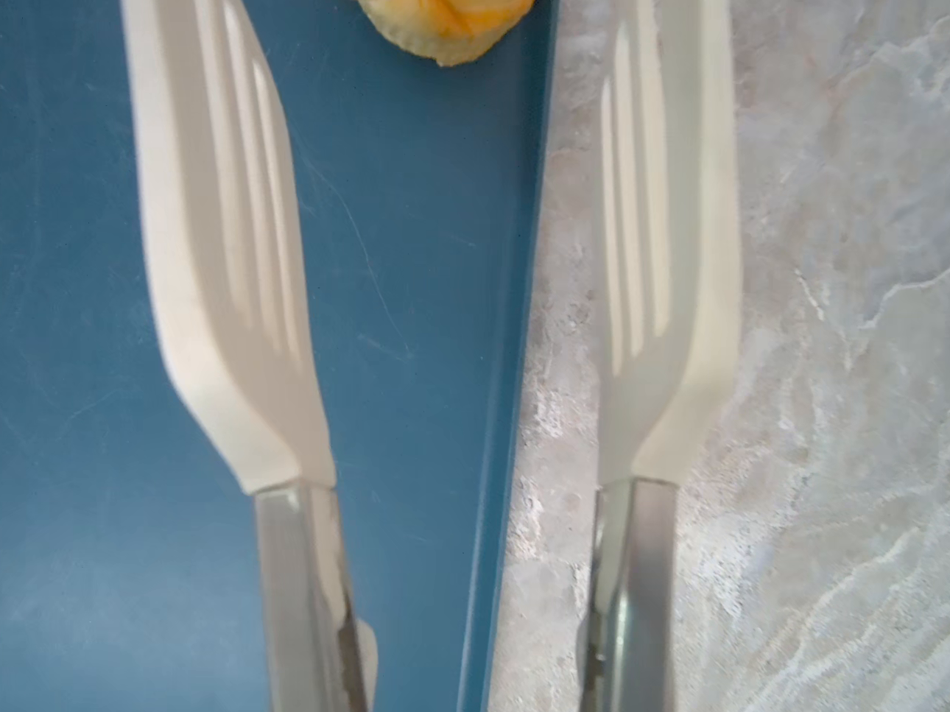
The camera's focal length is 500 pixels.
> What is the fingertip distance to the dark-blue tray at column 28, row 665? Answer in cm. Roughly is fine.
18 centimeters
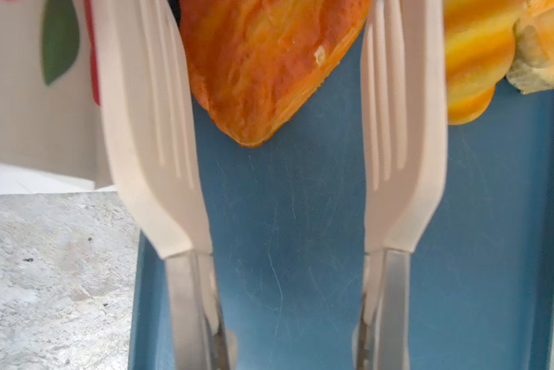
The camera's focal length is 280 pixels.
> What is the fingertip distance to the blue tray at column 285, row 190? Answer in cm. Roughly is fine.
9 centimeters
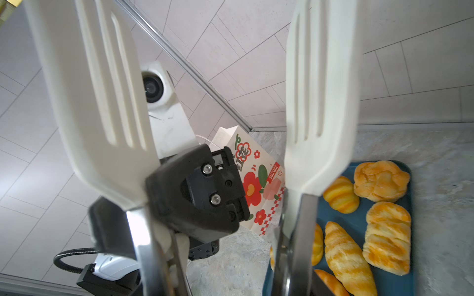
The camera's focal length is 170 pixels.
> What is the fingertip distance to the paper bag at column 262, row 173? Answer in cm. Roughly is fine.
42 centimeters
